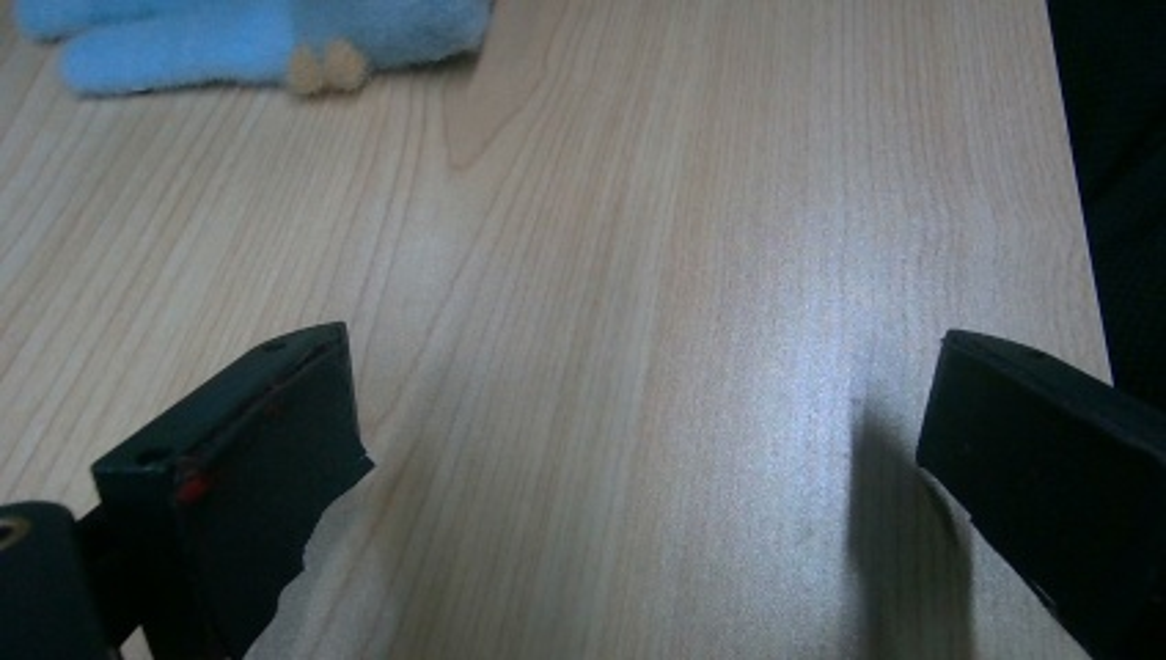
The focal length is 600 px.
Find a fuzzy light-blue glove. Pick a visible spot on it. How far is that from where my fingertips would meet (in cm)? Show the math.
Where the fingertips would meet: at (634, 370), depth ≈ 11.4 cm
Fuzzy light-blue glove: at (147, 45), depth ≈ 14.1 cm
Ahead = object depth - fingertip depth = 14.1 - 11.4 = 2.7 cm
Right of the fingertips ≈ -11.4 cm
Down from the fingertips ≈ -7.6 cm
Distance = √(ahead² + right² + down²) = √(2.7² + (-11.4)² + (-7.6)²) = 14.0 cm
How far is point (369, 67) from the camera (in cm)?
14.1
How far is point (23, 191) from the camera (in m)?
0.134
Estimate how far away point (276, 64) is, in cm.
13.8
